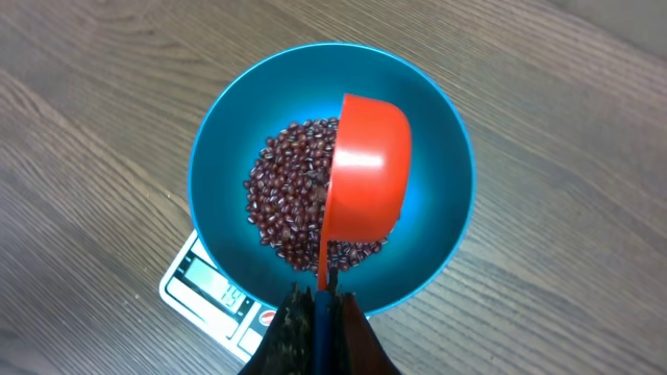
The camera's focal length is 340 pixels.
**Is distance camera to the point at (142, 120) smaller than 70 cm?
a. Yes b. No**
a

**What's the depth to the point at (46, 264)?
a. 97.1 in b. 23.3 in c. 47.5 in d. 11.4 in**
d

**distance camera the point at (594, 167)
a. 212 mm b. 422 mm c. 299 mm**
c

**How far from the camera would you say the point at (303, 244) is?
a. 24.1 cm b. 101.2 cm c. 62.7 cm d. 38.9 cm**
a

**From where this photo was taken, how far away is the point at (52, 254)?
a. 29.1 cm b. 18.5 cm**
a

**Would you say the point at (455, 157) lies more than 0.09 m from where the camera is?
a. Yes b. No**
a

